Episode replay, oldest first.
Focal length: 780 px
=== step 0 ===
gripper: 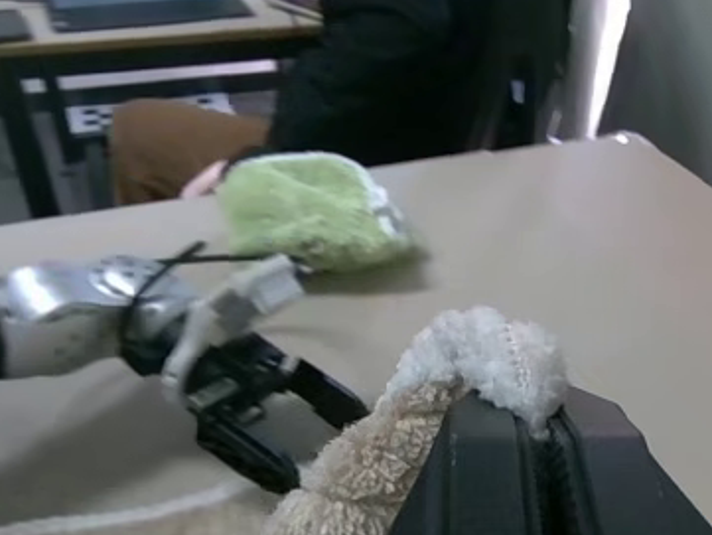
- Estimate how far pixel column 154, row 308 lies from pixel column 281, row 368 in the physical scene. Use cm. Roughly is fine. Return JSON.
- {"estimate_cm": 8}
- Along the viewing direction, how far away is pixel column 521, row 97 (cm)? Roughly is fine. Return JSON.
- {"estimate_cm": 97}
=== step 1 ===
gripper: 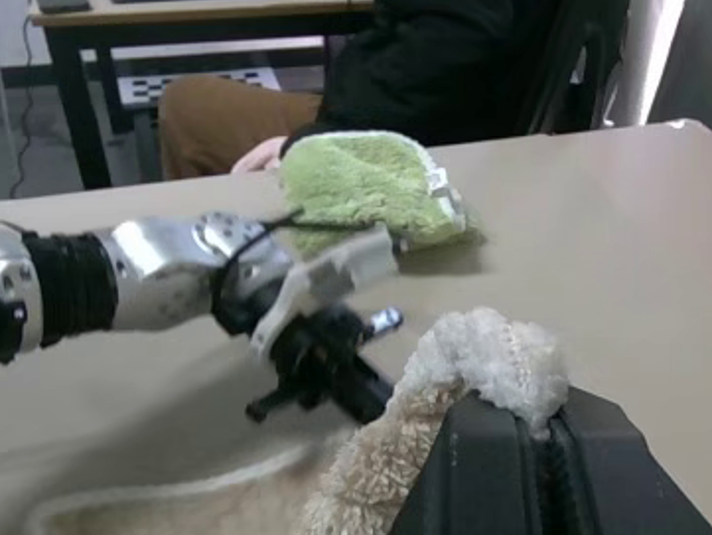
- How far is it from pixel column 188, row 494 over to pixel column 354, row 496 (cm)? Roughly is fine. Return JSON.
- {"estimate_cm": 34}
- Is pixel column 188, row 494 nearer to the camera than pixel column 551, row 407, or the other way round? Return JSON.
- {"estimate": "pixel column 551, row 407"}
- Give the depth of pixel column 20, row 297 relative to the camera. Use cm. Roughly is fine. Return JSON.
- {"estimate_cm": 38}
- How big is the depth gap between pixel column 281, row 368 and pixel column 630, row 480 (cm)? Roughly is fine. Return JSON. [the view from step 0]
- {"estimate_cm": 38}
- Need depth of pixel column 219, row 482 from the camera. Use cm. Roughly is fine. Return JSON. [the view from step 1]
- {"estimate_cm": 43}
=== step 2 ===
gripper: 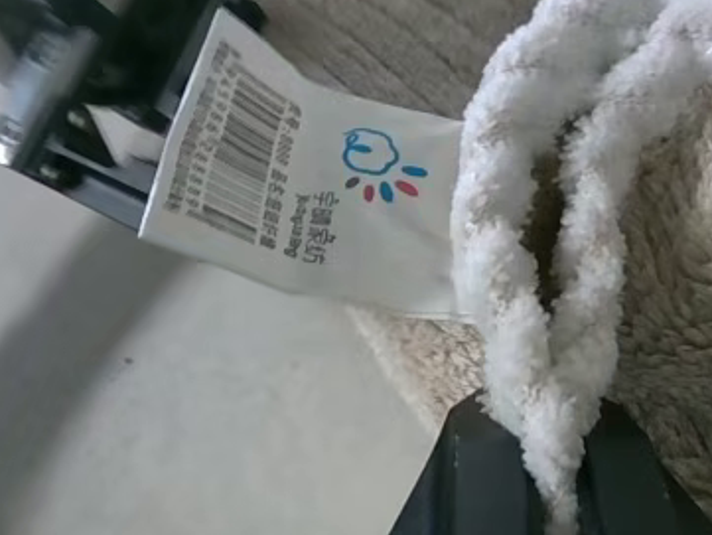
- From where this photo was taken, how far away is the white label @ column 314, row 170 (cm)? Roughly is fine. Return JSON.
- {"estimate_cm": 14}
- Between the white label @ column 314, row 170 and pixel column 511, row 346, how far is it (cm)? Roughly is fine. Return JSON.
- {"estimate_cm": 7}
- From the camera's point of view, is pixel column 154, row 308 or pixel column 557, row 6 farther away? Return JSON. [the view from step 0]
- {"estimate": "pixel column 557, row 6"}
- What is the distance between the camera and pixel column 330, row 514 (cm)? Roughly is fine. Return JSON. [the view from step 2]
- {"estimate_cm": 18}
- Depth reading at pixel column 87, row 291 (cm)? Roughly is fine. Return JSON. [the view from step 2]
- {"estimate_cm": 28}
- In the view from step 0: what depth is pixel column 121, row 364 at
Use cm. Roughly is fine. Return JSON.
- {"estimate_cm": 52}
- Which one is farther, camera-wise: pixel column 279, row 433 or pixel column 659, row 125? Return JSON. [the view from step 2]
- {"estimate": "pixel column 279, row 433"}
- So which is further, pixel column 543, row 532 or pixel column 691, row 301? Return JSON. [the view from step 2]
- {"estimate": "pixel column 691, row 301"}
